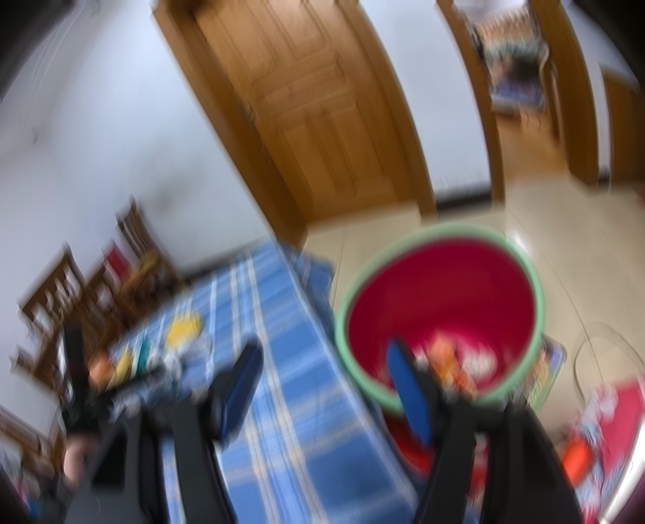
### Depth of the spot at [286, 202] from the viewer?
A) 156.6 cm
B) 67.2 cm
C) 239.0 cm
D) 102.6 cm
A)

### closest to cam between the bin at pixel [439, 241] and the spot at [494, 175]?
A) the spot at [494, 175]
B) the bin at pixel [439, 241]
B)

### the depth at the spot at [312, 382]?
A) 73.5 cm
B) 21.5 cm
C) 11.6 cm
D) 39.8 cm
B)

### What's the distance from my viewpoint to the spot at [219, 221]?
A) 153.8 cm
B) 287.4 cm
A)

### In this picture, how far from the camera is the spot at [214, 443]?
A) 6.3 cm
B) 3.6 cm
A)

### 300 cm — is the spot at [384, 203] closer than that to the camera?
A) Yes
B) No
A)

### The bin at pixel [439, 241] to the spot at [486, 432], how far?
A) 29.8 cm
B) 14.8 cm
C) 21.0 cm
A)

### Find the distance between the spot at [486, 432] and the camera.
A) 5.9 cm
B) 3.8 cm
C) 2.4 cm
A)

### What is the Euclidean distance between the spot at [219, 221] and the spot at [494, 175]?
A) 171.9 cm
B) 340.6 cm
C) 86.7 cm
A)

